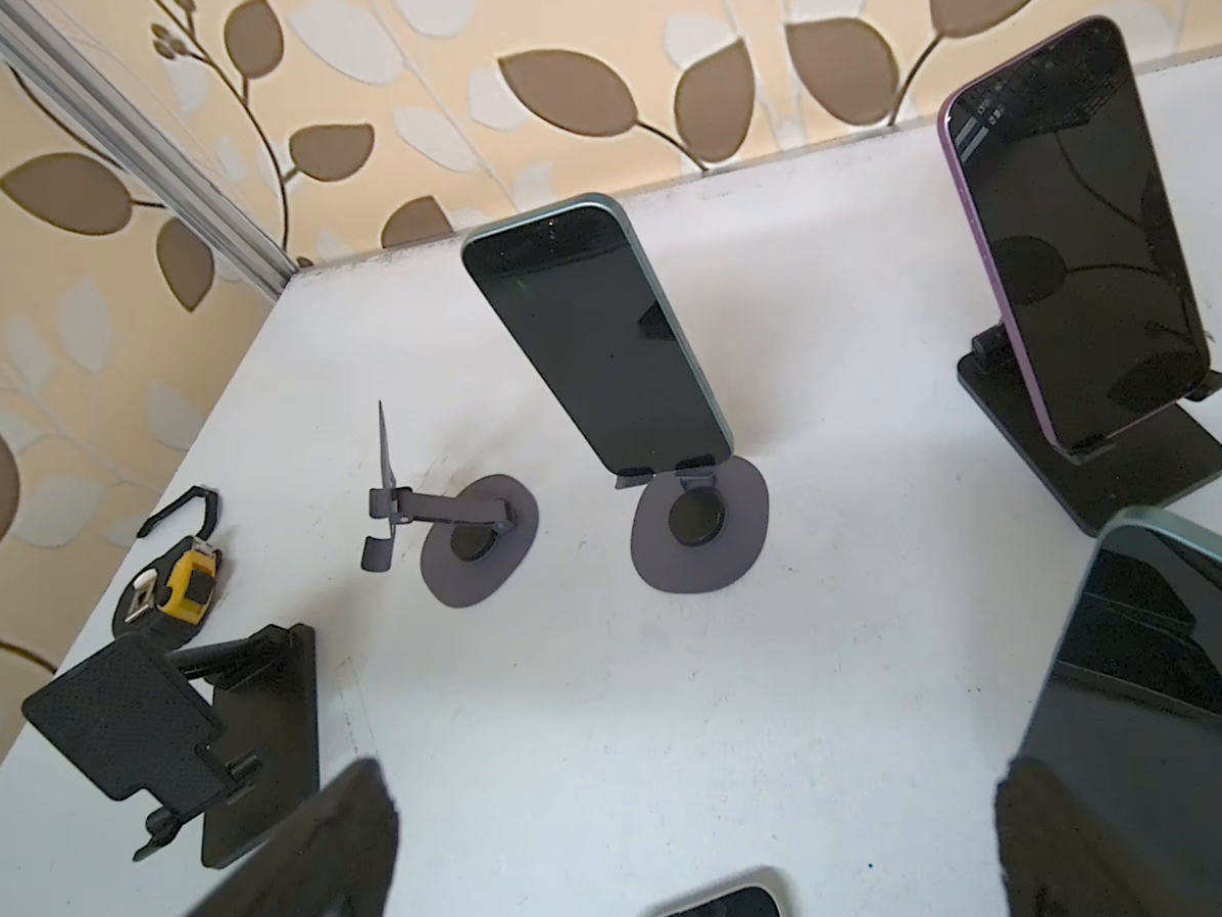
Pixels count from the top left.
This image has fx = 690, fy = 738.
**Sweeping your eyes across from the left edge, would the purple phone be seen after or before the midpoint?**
after

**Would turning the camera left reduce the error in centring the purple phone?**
no

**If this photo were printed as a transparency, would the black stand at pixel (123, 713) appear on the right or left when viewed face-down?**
right

